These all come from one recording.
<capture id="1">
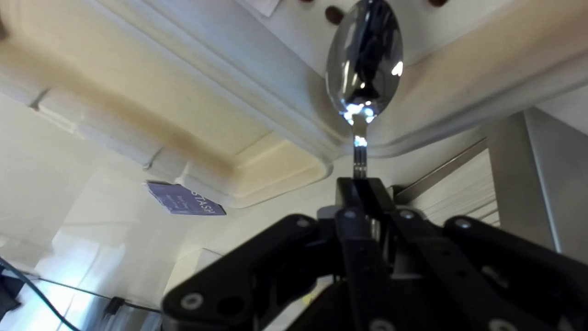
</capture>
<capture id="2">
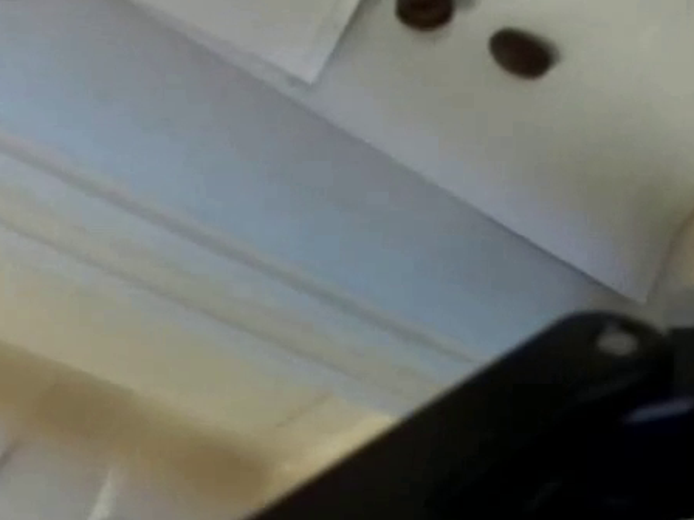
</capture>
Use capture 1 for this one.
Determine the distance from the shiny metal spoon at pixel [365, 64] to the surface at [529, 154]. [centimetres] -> 9.8 cm
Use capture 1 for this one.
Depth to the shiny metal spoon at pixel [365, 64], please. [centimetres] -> 15.6 cm
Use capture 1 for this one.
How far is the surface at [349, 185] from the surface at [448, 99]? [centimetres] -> 6.8 cm
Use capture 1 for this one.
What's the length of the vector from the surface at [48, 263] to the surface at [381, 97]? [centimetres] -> 106.2 cm
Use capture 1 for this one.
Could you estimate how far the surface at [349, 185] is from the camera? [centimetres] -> 15.6 cm
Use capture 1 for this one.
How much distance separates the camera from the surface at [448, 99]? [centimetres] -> 16.9 cm
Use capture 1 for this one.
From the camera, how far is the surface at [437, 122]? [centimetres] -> 17.3 cm
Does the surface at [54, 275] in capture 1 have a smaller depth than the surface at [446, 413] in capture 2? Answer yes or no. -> no
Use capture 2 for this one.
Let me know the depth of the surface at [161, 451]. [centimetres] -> 33.3 cm
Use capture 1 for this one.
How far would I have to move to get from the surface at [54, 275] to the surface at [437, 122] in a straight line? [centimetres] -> 125.1 cm
